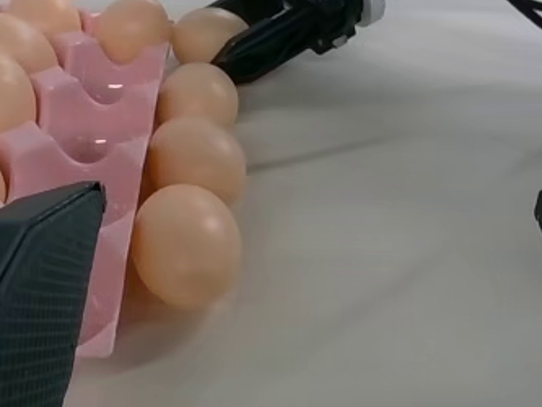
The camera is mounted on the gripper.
<question>Distance to pixel (131, 67) exceeds distance to pixel (253, 313) by how much?
A) 7.9cm B) 30.3cm C) 15.5cm D) 4.0cm</question>
<answer>A)</answer>
<question>Distance to pixel (209, 179) exceeds distance to pixel (209, 292) by how much?
A) 1.9cm B) 3.9cm</question>
<answer>B)</answer>
<question>Distance to pixel (152, 134) exceeds distance to pixel (126, 251) by how much?
A) 31.5cm B) 14.4cm C) 6.6cm D) 3.0cm</question>
<answer>C)</answer>
<question>Is pixel (209, 175) more than 50cm from where the picture was taken?
A) No B) Yes</question>
<answer>A)</answer>
<question>how far pixel (209, 292) from pixel (209, 179)
A) 5.6cm B) 2.7cm</question>
<answer>A)</answer>
<question>how far pixel (126, 251) from pixel (209, 175)
A) 1.4cm B) 0.7cm C) 6.0cm D) 2.9cm</question>
<answer>C)</answer>
<question>Quick check: how far is pixel (152, 134) from pixel (131, 67)?
A) 5.6cm B) 11.2cm</question>
<answer>A)</answer>
